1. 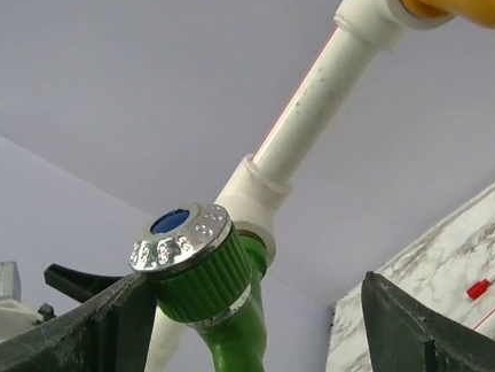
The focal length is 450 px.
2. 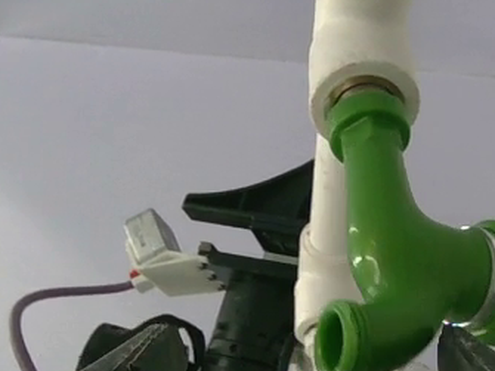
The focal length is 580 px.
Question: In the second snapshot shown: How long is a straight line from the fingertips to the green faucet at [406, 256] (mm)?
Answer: 34 mm

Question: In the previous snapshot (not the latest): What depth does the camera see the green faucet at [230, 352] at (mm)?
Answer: 160 mm

